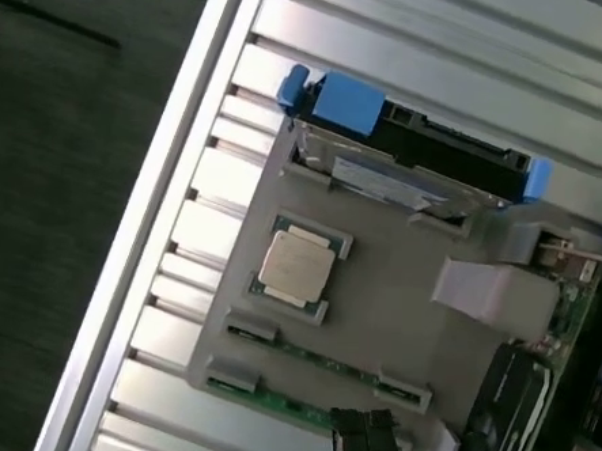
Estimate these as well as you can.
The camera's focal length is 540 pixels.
From the camera, how far is the surface at (121, 343), in centimeters? 38 cm.
From the camera, how far is the surface at (472, 379), in centimeters? 36 cm.
From the camera, how far is the surface at (453, 3), in centimeters? 38 cm.
From the camera, how far is the surface at (37, 184), in centimeters? 125 cm.
From the camera, how far is the surface at (83, 243), in centimeters? 123 cm.
